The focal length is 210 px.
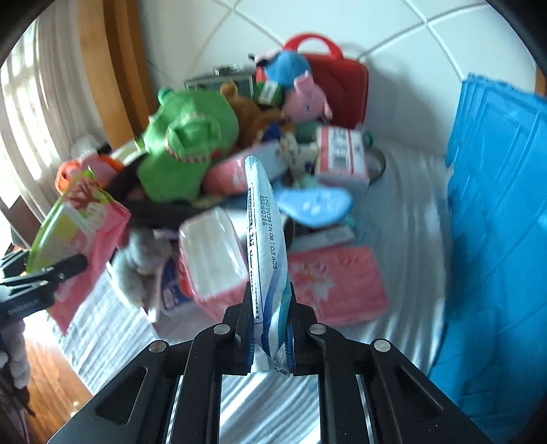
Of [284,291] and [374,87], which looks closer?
[284,291]

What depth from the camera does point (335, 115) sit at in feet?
1.431

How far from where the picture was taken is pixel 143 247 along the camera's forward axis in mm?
231

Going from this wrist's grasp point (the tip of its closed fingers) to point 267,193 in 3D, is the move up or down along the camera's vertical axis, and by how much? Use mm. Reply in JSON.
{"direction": "up", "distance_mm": 58}

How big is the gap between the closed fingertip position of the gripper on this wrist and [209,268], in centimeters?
5.6

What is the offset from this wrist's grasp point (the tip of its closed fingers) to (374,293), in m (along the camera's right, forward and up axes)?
(0.109, 0.065, -0.026)

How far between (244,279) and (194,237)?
0.210 feet

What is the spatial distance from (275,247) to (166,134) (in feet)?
1.002

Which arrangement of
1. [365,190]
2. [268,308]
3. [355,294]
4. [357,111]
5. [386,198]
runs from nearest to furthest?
[268,308], [355,294], [365,190], [386,198], [357,111]

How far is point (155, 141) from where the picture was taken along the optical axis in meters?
0.294

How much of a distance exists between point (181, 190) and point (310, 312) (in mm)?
259

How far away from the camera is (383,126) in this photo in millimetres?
536

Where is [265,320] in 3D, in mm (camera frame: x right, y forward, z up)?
(-2, 86, -38)

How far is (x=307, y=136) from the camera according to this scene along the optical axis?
0.389 m

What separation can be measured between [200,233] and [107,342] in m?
0.243

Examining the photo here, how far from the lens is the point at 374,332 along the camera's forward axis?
0.694 ft

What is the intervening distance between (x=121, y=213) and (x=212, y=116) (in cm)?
22.2

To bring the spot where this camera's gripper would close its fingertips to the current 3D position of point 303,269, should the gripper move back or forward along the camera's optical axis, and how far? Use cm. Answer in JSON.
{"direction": "forward", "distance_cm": 8.8}

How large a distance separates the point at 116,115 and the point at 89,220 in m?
0.937

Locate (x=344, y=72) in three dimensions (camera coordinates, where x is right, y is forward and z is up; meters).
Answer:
(0.176, 0.360, 0.371)

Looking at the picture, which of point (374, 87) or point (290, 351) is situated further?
point (374, 87)

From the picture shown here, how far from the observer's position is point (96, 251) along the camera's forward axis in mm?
151

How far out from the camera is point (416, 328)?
7.98 inches

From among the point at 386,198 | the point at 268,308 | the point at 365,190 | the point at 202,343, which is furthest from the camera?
the point at 386,198

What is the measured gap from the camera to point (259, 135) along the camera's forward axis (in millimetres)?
334

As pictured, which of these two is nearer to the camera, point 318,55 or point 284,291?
point 284,291

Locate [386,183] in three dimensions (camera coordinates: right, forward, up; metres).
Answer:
(0.245, 0.383, 0.103)
